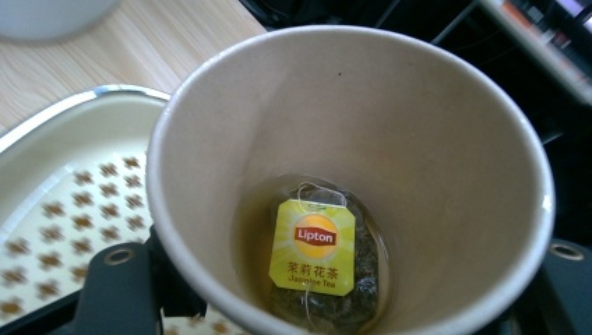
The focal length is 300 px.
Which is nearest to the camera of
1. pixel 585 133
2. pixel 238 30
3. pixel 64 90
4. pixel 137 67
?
pixel 64 90

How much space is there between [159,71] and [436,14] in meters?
1.834

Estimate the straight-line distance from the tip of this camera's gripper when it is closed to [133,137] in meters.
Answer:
0.106

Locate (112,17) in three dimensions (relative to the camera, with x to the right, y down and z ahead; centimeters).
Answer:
(-20.2, -16.7, 33.2)

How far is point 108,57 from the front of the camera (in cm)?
30.3

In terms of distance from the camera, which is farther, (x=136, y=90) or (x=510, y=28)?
(x=510, y=28)

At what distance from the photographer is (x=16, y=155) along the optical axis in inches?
4.58

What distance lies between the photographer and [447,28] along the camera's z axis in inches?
63.32

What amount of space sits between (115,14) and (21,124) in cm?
28.6

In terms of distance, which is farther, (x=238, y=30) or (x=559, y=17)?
(x=559, y=17)

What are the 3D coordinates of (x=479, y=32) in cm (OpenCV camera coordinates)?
(97.3, -71.4, 158.1)

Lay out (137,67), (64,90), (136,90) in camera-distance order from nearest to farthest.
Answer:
(136,90), (64,90), (137,67)

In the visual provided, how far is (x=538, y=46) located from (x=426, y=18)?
73.5cm

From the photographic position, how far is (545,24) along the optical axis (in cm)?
119.2

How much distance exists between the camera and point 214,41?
0.395 metres

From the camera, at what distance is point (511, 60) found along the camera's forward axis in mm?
1568

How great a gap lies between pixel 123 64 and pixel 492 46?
184.8 cm

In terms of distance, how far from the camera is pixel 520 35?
45.61 inches

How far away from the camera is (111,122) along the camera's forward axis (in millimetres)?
146

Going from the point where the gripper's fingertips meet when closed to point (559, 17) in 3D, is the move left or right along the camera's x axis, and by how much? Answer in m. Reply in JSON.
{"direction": "right", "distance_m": 1.020}

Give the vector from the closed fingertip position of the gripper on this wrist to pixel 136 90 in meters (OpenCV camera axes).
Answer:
(-0.087, -0.047, 0.037)

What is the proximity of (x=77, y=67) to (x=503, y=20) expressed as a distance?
1436 mm

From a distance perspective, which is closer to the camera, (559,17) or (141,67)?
(141,67)

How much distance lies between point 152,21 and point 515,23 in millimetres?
1345

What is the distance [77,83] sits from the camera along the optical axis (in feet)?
0.897

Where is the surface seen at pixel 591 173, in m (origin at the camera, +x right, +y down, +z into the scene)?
(1.248, 0.023, 1.268)
